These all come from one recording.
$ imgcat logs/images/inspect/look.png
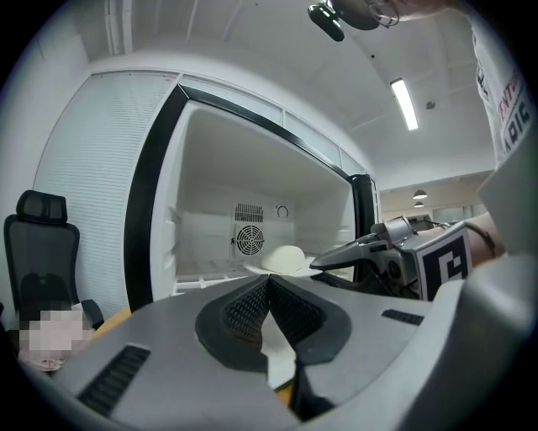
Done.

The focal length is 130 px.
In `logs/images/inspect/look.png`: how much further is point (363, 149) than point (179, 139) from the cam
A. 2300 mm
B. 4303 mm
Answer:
A.
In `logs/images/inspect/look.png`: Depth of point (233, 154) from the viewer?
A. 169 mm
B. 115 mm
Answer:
A.
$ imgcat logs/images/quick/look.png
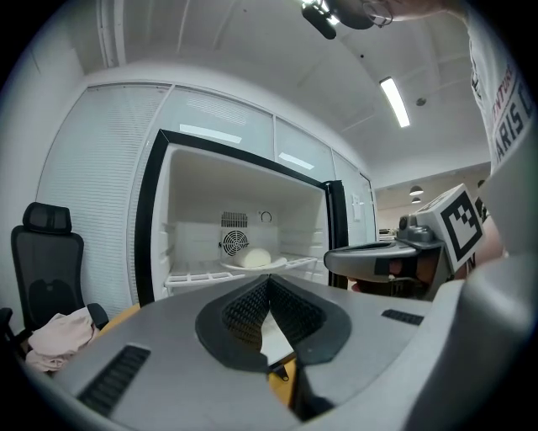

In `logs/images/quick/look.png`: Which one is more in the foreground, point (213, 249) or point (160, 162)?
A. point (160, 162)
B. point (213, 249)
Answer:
A.
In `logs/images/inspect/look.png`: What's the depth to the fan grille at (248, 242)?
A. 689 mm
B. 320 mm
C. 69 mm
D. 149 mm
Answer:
B.
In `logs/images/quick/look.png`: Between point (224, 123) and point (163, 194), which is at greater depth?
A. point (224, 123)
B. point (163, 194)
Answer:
A.
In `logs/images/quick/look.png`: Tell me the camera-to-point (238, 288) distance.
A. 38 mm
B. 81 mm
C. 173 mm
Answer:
B.
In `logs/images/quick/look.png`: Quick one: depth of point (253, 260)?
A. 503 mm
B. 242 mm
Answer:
B.
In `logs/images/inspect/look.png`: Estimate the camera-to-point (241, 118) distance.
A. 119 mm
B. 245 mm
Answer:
A.
